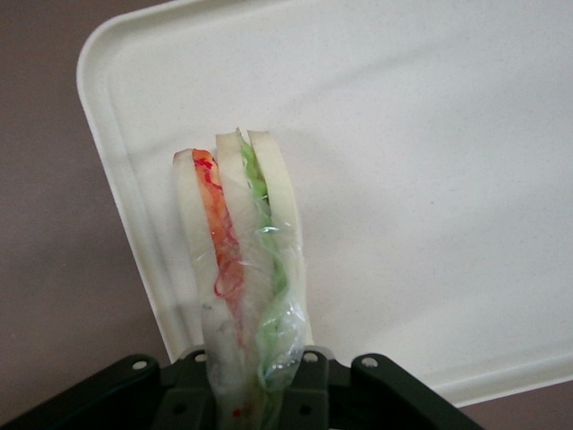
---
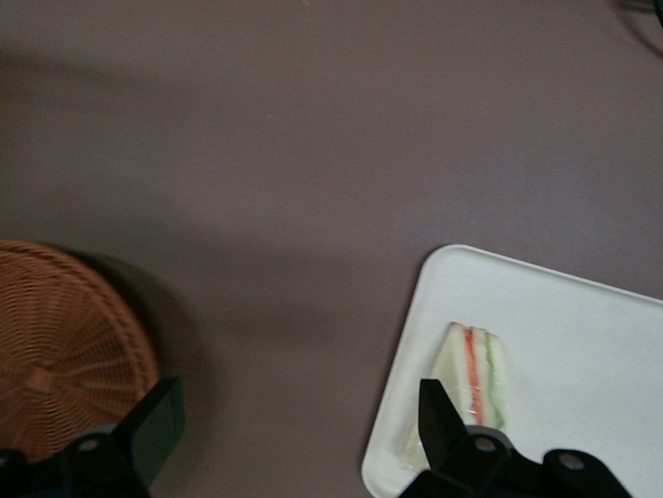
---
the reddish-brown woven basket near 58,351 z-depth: 411 millimetres.
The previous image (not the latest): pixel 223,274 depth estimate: 125 millimetres.
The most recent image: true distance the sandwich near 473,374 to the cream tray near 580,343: 105 millimetres.
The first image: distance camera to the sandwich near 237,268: 125 millimetres.
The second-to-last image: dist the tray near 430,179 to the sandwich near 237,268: 135 millimetres.
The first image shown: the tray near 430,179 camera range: 203 millimetres.
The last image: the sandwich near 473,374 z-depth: 379 millimetres.
